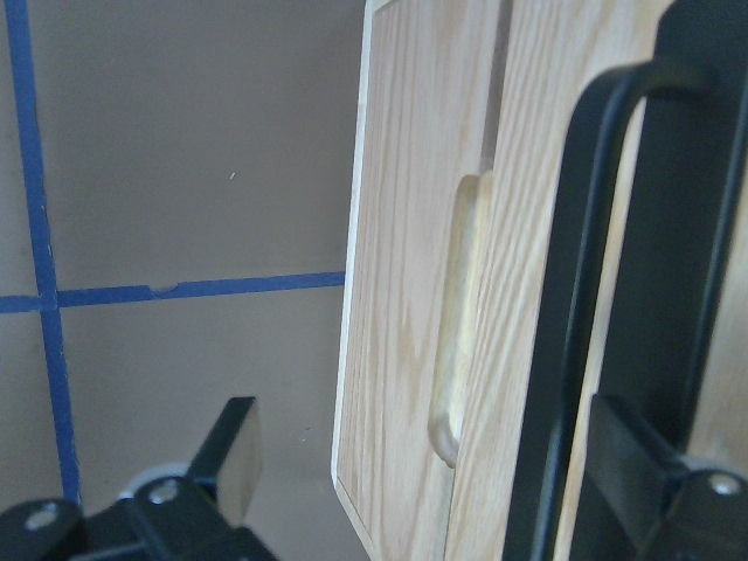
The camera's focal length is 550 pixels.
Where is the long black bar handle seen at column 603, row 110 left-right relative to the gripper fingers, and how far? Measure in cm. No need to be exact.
Right: 4 cm
